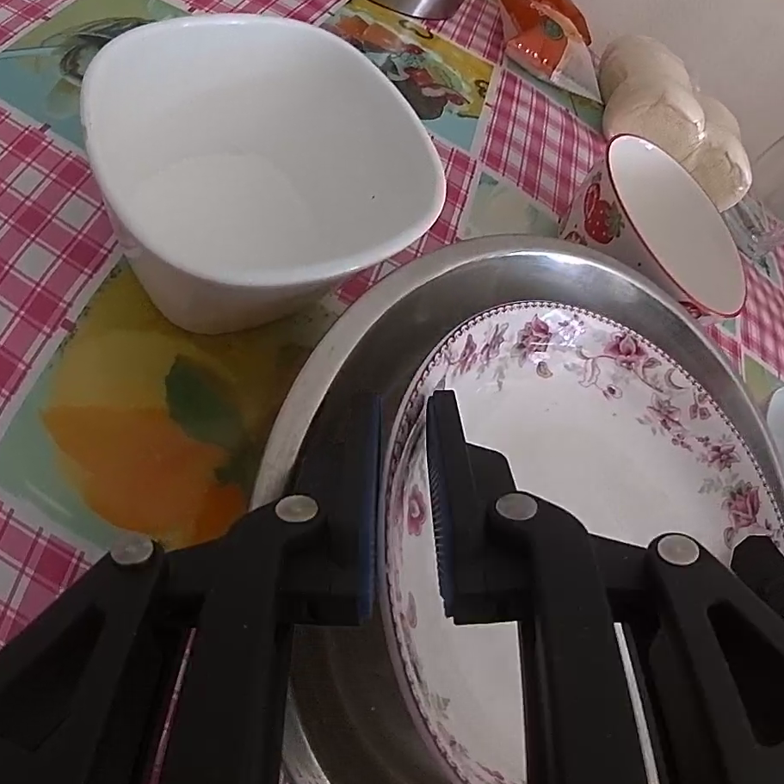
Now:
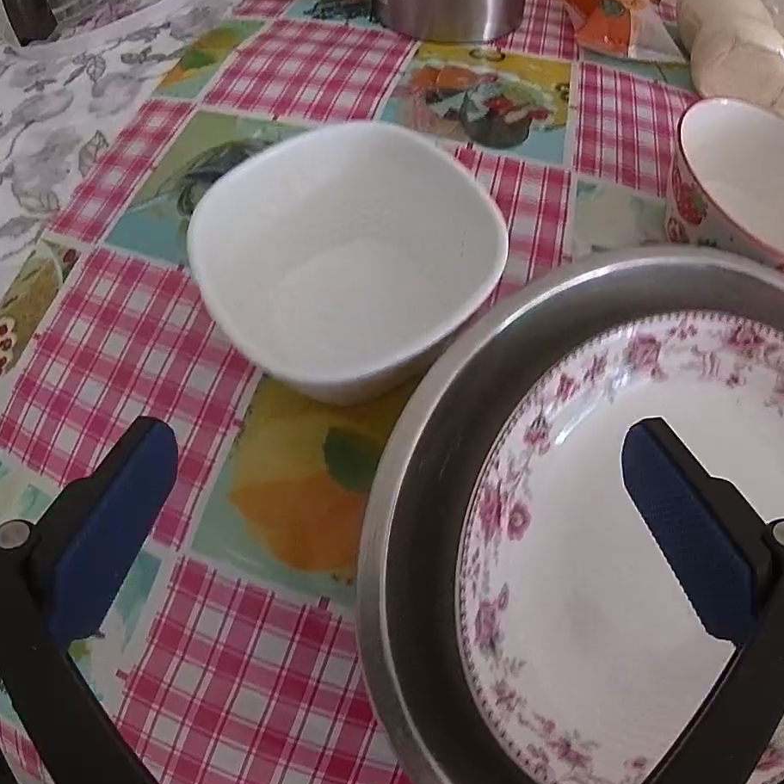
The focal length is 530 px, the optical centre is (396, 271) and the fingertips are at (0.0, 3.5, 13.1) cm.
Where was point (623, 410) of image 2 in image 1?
[510, 397]
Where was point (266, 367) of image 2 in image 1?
[136, 249]
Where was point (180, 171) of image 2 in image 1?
[74, 30]
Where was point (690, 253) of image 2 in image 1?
[607, 262]
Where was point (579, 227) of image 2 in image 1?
[475, 216]
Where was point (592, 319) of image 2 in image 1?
[507, 294]
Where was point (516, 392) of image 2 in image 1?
[432, 340]
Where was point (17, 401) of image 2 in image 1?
out of view
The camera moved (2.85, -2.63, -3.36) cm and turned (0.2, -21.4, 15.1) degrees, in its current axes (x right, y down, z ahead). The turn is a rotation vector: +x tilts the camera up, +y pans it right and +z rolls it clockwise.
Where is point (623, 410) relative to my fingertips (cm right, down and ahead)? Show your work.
In image 1: (510, 397)
Lens distortion: too large to triangulate
Depth by eye ≈ 17.7 cm
Right of the camera ≈ 8.3 cm
Down from the camera ≈ 5.1 cm
Offset = (right, down, depth) − fingertips = (8.3, 5.1, 17.7) − (0.0, 3.5, 13.1) = (8.3, 1.6, 4.6) cm
Between the fingers? no
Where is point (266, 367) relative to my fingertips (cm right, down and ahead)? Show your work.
In image 1: (136, 249)
Lens distortion: too large to triangulate
Depth by eye ≈ 16.0 cm
Right of the camera ≈ -4.1 cm
Down from the camera ≈ 3.0 cm
Offset = (right, down, depth) − fingertips = (-4.1, 3.0, 16.0) − (0.0, 3.5, 13.1) = (-4.1, -0.5, 2.9) cm
Between the fingers? no
